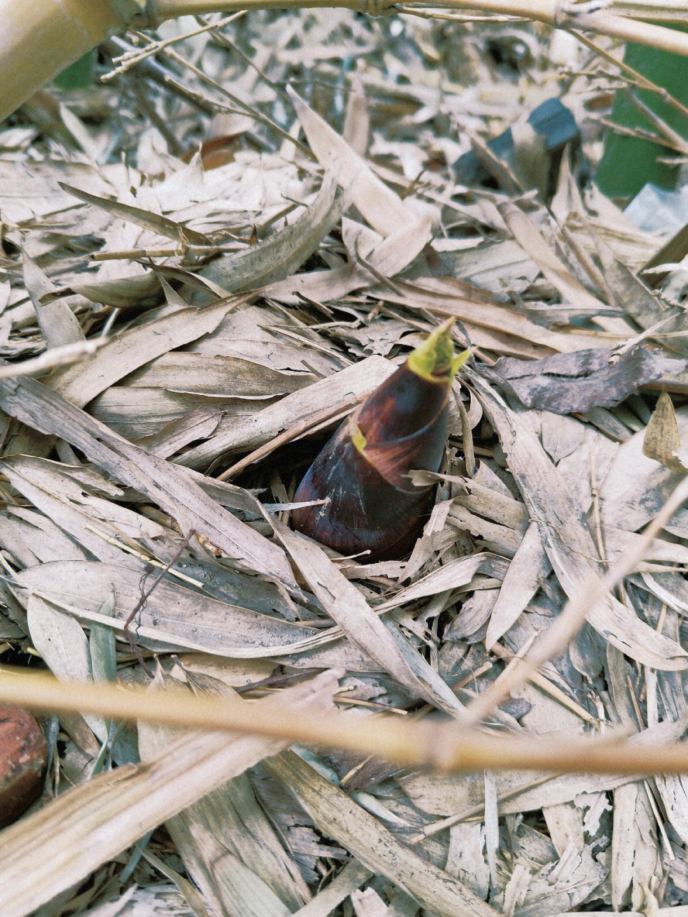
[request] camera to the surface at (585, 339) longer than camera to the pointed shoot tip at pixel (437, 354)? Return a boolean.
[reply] true
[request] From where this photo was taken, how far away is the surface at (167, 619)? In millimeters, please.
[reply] 313 mm
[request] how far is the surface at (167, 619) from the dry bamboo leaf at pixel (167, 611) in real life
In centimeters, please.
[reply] 0.4 cm
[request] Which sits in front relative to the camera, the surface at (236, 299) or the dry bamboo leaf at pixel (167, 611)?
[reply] the dry bamboo leaf at pixel (167, 611)
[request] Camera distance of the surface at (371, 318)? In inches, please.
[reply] 15.7 in
